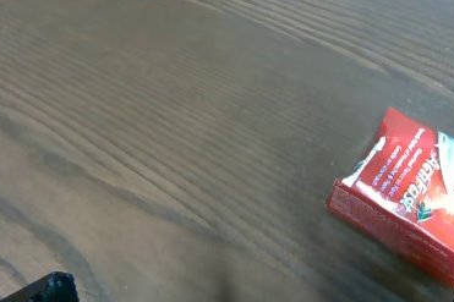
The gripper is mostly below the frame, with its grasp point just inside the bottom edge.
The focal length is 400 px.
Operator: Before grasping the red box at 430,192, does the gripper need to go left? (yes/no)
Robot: no
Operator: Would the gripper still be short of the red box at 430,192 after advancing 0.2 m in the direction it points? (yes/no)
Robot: no
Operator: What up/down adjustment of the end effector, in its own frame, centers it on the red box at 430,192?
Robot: 0.037 m down
